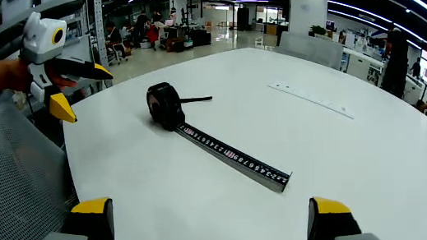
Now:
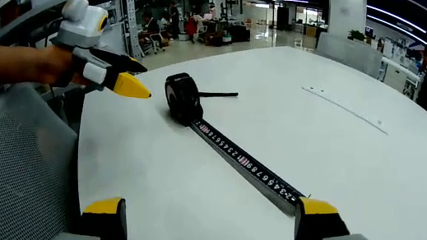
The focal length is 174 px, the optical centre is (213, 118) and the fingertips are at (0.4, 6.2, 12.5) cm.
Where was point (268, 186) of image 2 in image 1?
[255, 171]
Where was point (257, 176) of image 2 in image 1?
[245, 164]
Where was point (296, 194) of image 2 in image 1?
[280, 174]
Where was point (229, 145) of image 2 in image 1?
[214, 142]
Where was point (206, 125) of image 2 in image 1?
[190, 128]
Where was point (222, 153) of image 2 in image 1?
[209, 150]
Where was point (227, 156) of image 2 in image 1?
[214, 152]
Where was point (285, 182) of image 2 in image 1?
[269, 166]
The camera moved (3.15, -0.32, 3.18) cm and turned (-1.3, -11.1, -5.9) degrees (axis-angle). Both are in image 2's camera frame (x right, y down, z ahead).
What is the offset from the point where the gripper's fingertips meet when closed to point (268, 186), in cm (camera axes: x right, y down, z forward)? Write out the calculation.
Match in image 1: (255, 171)
Lens distortion: too large to triangulate
Estimated depth ≈ 19.8 cm
Right of the camera ≈ 6.9 cm
Down from the camera ≈ 8.4 cm
From the fingertips = (right, down, depth) − fingertips = (6.9, 8.4, 19.8) − (0.4, 6.2, 12.5) = (6.5, 2.2, 7.3) cm
Between the fingers? no
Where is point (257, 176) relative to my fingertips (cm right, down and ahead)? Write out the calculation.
Match in image 1: (245, 164)
Lens distortion: too large to triangulate
Estimated depth ≈ 21.3 cm
Right of the camera ≈ 5.8 cm
Down from the camera ≈ 7.5 cm
From the fingertips = (right, down, depth) − fingertips = (5.8, 7.5, 21.3) − (0.4, 6.2, 12.5) = (5.4, 1.3, 8.8) cm
Between the fingers? no
